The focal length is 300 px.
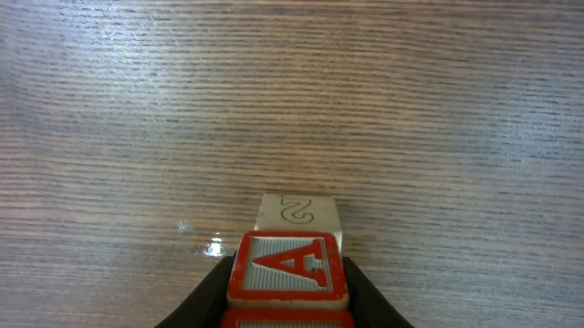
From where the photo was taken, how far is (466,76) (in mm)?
111

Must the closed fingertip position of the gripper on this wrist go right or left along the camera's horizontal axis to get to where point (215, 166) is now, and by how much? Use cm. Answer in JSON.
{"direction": "left", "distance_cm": 3.1}

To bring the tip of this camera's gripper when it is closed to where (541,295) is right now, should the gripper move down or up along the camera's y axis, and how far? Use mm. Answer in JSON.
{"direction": "down", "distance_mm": 29}

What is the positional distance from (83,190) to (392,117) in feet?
0.451

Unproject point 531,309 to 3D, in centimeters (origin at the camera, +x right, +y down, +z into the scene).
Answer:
(11.8, 7.1, 14.3)

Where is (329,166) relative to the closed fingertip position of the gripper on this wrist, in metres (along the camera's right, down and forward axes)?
(0.017, -0.033, 0.029)

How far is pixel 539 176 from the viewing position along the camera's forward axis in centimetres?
12.2

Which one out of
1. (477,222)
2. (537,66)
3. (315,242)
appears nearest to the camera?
(315,242)

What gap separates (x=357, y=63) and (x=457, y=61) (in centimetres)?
3.7

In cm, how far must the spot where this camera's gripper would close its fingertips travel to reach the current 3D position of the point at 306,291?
2.4

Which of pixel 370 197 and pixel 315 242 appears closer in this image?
pixel 315 242

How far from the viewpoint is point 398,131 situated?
11.9 centimetres

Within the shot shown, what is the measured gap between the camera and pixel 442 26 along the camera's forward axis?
4.19 inches

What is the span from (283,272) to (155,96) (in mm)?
86

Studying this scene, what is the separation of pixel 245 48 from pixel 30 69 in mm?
86

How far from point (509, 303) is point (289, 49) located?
0.517 ft

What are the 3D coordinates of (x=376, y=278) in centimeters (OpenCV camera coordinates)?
(4.1, 5.5, 14.0)

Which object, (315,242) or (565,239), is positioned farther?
(565,239)

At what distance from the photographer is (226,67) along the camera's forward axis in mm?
113

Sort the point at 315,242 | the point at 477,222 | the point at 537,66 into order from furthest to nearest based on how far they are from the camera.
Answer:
the point at 477,222, the point at 537,66, the point at 315,242

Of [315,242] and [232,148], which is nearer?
[315,242]

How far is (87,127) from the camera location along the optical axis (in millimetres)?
122

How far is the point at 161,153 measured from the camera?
0.125 m

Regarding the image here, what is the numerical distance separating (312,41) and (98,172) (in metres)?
0.106

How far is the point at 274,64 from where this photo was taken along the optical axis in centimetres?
11.3

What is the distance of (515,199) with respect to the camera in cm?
12.6

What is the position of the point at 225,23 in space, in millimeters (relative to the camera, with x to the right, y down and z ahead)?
(-23, -52, 109)
